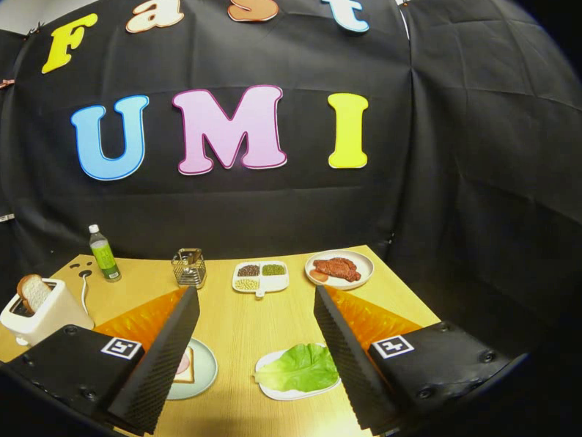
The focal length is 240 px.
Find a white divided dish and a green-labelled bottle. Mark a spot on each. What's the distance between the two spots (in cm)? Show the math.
White divided dish: at (273, 283), depth ≈ 60.7 cm
Green-labelled bottle: at (97, 240), depth ≈ 58.1 cm
Gap in the image plane ≈ 53.3 cm
Depth gap = 60.7 - 58.1 = 2.6 cm
Total distance = √(gap in the image plane² + depth gap²) = √(53.3² + 2.6²) = 53.4 cm
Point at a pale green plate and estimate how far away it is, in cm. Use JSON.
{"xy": [207, 364], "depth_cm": 32.1}
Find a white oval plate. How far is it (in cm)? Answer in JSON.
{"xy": [363, 262], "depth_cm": 65.0}
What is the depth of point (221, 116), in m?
0.728
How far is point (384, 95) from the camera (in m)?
0.786
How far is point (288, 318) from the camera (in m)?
0.470
